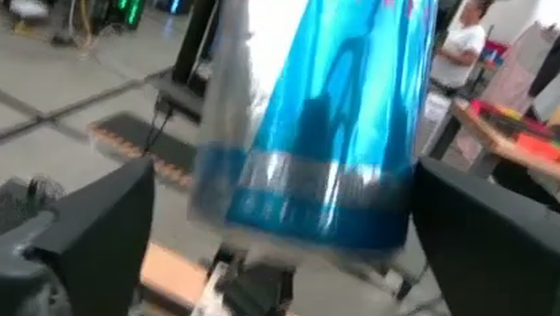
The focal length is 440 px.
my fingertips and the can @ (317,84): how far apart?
1.3 in.
